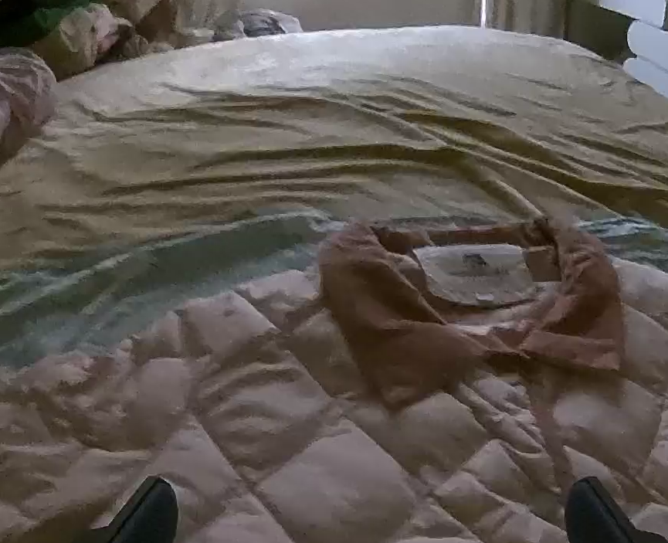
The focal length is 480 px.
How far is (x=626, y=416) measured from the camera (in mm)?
243

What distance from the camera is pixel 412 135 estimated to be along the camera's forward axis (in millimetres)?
613

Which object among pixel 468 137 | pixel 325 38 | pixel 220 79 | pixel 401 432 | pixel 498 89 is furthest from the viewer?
pixel 325 38

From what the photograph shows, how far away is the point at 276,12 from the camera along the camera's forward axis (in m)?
2.14

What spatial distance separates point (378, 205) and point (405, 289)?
0.18 m

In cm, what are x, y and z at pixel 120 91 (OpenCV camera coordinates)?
(-54.5, -47.9, 107.4)

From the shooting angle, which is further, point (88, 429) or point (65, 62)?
point (65, 62)

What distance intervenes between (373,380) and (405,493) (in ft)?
0.26

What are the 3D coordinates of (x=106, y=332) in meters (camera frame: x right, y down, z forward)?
(-0.197, 0.046, 0.376)

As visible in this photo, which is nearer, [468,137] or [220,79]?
[468,137]

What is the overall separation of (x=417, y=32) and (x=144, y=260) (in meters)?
1.19

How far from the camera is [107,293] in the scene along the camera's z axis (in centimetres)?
41.1

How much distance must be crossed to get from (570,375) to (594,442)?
5.2cm

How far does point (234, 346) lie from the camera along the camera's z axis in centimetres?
31.0

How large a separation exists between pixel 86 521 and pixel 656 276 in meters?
0.45

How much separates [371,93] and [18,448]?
0.72 meters

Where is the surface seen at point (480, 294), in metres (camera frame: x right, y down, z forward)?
(0.111, 0.016, 0.349)

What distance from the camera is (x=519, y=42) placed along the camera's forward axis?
1.20 metres

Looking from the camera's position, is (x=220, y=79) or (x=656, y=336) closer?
(x=656, y=336)

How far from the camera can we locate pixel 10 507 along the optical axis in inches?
8.34

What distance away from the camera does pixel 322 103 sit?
0.75m

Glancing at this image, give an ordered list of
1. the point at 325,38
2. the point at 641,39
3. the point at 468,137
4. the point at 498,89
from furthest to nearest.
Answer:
the point at 641,39 > the point at 325,38 > the point at 498,89 > the point at 468,137

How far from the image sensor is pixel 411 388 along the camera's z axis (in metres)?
0.28
